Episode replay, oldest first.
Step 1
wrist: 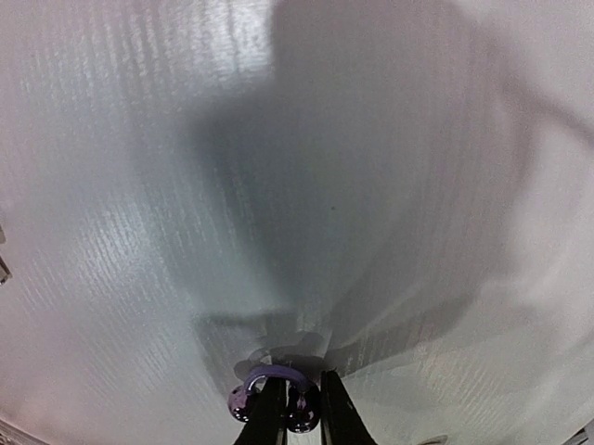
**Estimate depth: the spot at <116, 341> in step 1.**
9.1 centimetres

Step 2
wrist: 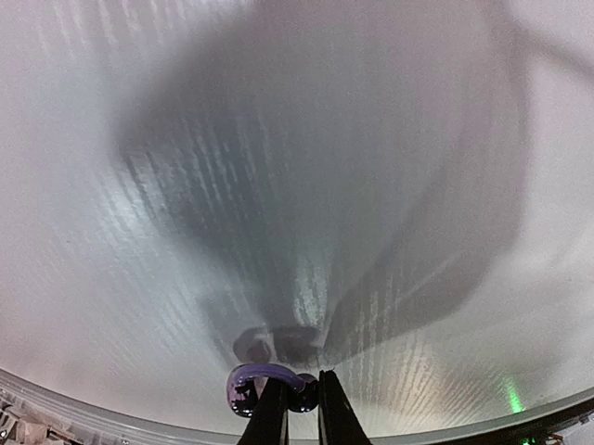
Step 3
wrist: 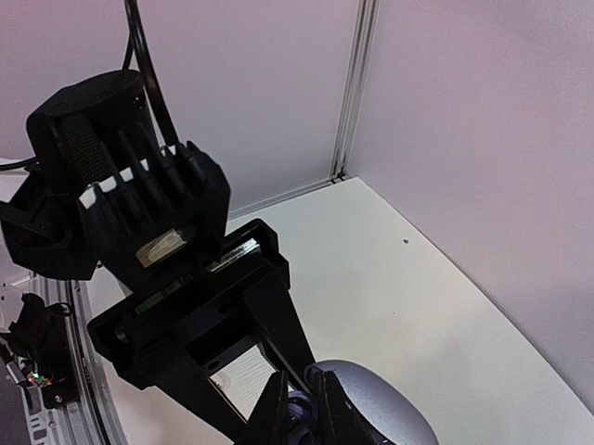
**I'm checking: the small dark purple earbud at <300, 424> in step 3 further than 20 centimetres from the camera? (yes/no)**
no

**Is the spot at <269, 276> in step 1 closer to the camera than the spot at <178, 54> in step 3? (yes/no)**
yes

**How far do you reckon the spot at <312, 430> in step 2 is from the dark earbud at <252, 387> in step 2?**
9.8 centimetres

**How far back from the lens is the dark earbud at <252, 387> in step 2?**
8.6 centimetres

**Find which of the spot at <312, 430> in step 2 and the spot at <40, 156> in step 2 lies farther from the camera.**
the spot at <312, 430> in step 2

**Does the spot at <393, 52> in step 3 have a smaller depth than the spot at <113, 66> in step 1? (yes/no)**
no

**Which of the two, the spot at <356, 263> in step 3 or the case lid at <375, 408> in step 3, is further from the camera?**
the spot at <356, 263> in step 3

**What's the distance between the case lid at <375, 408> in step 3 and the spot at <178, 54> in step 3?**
54.2 centimetres

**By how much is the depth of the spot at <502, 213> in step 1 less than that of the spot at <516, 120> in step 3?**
35.3 centimetres

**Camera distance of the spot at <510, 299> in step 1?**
7.8 centimetres

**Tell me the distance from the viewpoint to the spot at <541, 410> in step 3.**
38.5 centimetres

